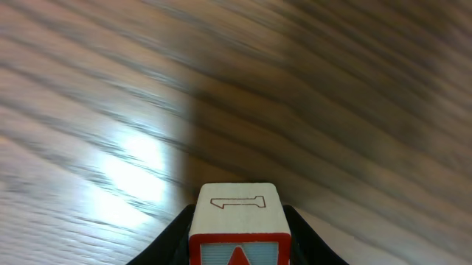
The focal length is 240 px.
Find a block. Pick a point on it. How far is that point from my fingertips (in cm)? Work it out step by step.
Where the fingertips would meet: at (235, 217), depth ≈ 9.5 cm
Block: at (240, 235), depth ≈ 7.1 cm
Forward = object depth - fingertip depth = 7.1 - 9.5 = -2.4 cm
Right of the fingertips ≈ 0.2 cm
Down from the fingertips ≈ -0.3 cm
Distance = √(forward² + right² + down²) = √((-2.4)² + 0.2² + (-0.3)²) = 2.4 cm
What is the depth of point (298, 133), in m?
0.094
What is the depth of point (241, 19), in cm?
8.2
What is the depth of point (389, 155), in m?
0.099
